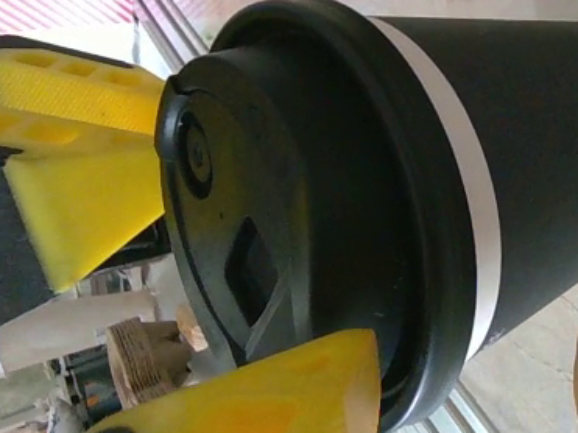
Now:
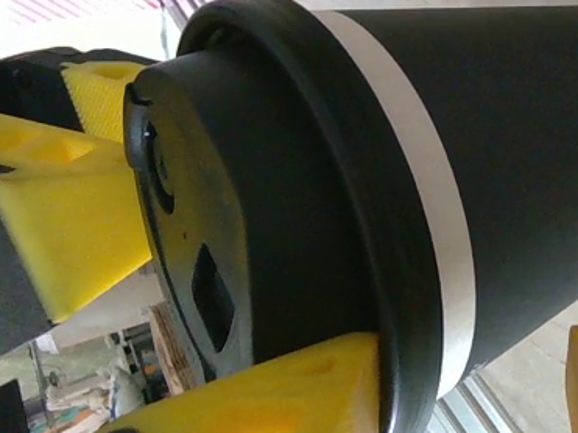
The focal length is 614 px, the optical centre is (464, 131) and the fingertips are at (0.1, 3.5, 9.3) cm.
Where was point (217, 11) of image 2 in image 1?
[265, 10]
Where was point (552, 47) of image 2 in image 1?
[559, 53]
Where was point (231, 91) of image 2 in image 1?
[292, 77]
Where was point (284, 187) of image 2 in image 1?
[350, 157]
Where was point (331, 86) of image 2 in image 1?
[388, 73]
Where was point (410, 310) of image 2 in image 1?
[448, 272]
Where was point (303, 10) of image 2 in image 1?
[352, 11]
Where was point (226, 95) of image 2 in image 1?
[288, 81]
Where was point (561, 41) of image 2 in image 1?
[566, 48]
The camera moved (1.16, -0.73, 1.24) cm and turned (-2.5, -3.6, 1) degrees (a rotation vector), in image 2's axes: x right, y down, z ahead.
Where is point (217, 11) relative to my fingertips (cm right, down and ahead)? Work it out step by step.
Same point in image 1: (265, 10)
Lens distortion: small
Corrected for the turn = (265, 10) rotated by (2.5, 3.6, -1) degrees = (303, -12)
Parallax in x = 303 - 217 = 86 px
Pixels from centre = 303 - 464 = -161 px
Depth = (focal length * move right - pixels from centre * move ahead) / parallax = (614 * 1.16 - (-161) * 1.24) / 86 = (712.24 - (-199.64)) / 86 = 911.88 / 86 = 10.6 cm
Right of the camera = (x - centre x) * depth / focal length = (217 - 464) * 10.6 / 614 = -4.3 cm
Down from the camera = (y - centre y) * depth / focal length = (11 - 131) * 10.6 / 614 = -2.1 cm
From the fingertips = (right, down, depth) - fingertips = (-4.3, -2.1, 10.6) - (0.1, 3.5, 9.3) = (-4.4, -5.6, 1.3) cm
Between the fingers? no
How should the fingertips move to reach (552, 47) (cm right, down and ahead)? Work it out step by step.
Same point in image 1: (559, 53)
Lens distortion: small
Corrected for the turn = (559, 53) rotated by (2.5, 3.6, -1) degrees = (598, 22)
Parallax in x = 598 - 552 = 46 px
Pixels from centre = 598 - 464 = 134 px
Depth = (focal length * move right - pixels from centre * move ahead) / parallax = (614 * 1.16 - 134 * 1.24) / 46 = (712.24 - 166.16) / 46 = 546.08 / 46 = 11.9 cm
Right of the camera = (x - centre x) * depth / focal length = (552 - 464) * 11.9 / 614 = 1.7 cm
Down from the camera = (y - centre y) * depth / focal length = (47 - 131) * 11.9 / 614 = -1.6 cm
From the fingertips = (right, down, depth) - fingertips = (1.7, -1.6, 11.9) - (0.1, 3.5, 9.3) = (1.6, -5.1, 2.6) cm
Between the fingers? no
